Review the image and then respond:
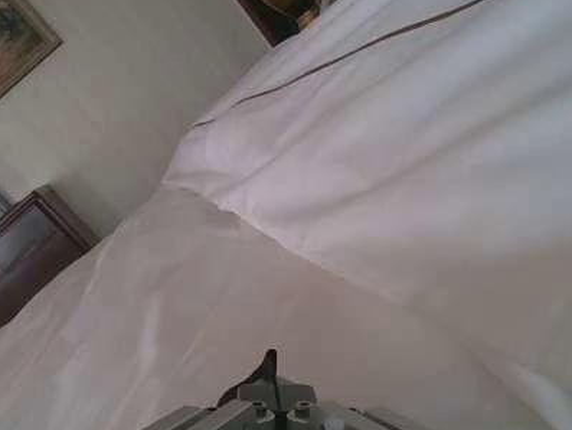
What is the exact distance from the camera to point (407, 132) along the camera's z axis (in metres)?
0.29

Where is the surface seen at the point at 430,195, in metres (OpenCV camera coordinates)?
(0.059, -0.008, 0.240)

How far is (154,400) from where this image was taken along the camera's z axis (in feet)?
1.20

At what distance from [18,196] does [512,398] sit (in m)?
3.35

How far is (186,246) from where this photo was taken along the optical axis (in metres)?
0.68

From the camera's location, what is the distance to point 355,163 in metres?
0.33

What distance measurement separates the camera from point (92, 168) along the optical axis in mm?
3231

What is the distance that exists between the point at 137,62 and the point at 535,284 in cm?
333.4

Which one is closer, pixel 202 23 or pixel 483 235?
pixel 483 235

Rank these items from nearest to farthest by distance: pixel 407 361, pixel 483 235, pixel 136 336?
pixel 483 235, pixel 407 361, pixel 136 336

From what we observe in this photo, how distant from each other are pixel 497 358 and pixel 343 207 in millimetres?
153

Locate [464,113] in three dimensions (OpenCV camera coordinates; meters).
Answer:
(0.075, -0.043, 0.249)

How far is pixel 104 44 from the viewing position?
3.19 meters

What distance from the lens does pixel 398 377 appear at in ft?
0.78

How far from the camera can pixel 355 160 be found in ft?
1.07

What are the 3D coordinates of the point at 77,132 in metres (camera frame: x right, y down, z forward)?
(-1.190, -0.471, 3.186)

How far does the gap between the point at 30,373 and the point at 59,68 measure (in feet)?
9.25

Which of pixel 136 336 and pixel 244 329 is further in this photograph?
pixel 136 336

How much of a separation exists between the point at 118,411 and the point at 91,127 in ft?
10.00

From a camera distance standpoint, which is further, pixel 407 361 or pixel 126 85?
pixel 126 85

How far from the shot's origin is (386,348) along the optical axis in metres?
0.26

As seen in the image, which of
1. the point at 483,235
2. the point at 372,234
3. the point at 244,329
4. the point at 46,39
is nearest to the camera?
the point at 483,235

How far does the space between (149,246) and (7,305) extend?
2349 millimetres
